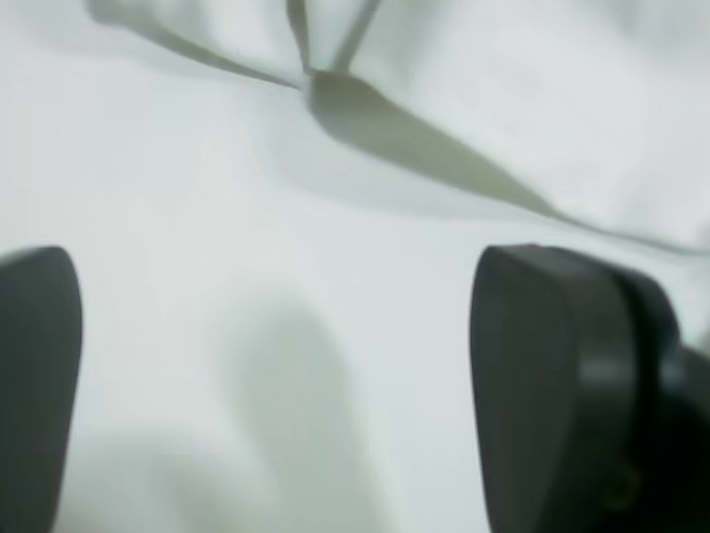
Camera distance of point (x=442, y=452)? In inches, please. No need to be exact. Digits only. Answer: 7
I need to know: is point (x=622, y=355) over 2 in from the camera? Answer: yes
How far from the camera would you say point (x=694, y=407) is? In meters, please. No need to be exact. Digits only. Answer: 0.08
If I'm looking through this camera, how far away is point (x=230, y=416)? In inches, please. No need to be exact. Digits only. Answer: 7
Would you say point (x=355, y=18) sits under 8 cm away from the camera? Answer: no
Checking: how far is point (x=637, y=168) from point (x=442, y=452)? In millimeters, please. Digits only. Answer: 85
